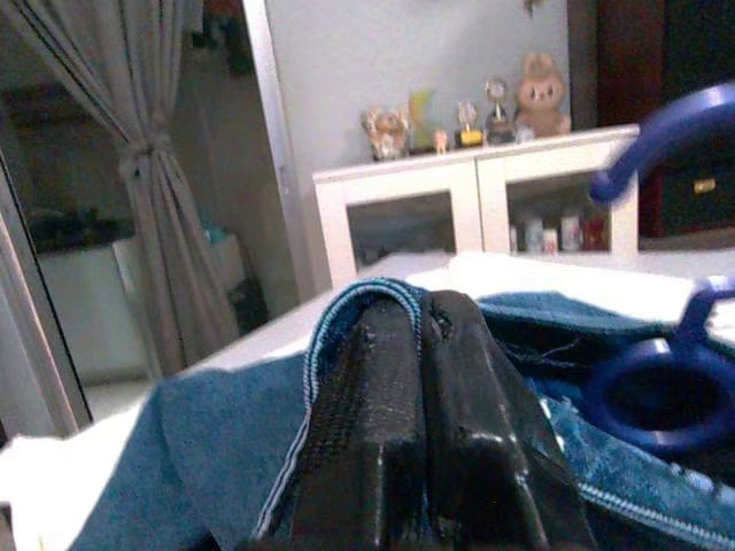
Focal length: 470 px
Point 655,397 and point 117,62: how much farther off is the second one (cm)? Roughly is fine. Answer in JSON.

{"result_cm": 104}

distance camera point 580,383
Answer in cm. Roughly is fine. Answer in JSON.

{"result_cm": 11}

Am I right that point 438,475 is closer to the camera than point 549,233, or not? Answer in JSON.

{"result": true}

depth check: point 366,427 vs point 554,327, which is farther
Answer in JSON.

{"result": "point 554,327"}

